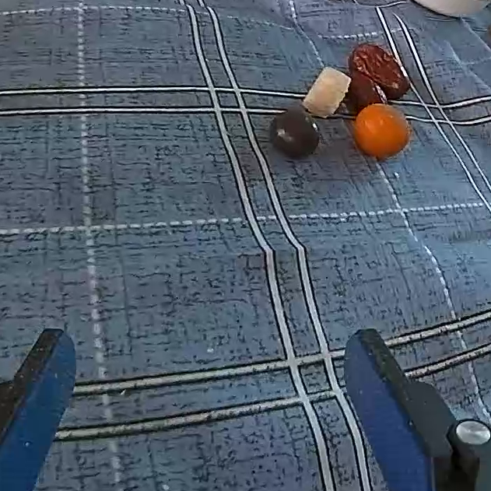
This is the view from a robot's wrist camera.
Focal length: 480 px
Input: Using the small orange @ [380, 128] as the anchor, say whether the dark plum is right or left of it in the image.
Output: left
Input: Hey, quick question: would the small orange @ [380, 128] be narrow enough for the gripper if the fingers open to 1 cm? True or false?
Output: false
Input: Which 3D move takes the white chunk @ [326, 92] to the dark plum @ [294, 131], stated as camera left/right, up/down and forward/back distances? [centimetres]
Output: 2.2 left, 2.6 down, 1.9 back
